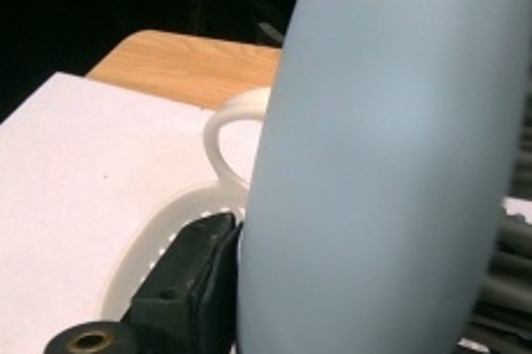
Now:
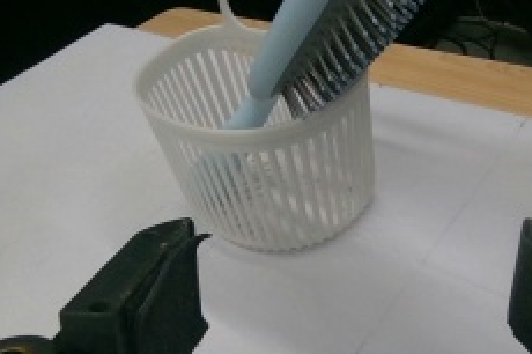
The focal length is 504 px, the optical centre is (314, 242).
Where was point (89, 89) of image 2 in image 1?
[43, 188]
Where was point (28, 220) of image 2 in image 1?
out of view
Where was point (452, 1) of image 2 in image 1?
out of view
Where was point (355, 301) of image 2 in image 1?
out of view
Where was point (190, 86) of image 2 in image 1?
hidden
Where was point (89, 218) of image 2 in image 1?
out of view
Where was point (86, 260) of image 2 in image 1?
out of view
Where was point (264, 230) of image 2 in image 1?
out of view
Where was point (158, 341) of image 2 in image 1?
on the gripper
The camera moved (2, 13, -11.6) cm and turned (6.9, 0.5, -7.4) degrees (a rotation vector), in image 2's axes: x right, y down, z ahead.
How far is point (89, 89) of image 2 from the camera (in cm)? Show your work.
Match in image 1: (43, 188)
Lens distortion: small
With the camera's turn undone = (43, 188) rotated by (-6.9, -0.5, 7.4) degrees = (45, 214)
Shift in y = 214 - 89 = 125 px
Pixels from centre = 214 - 242 = -28 px
Depth = (focal length · move down - pixels from centre · move ahead) / shift = (504 · 13 - (-28) · (-11.6)) / 125 = (6552 - 324.8) / 125 = 6227.2 / 125 = 49.8 cm
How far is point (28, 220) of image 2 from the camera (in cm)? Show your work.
Match in image 1: out of view, so can't triangulate
Depth ≈ 36.4 cm
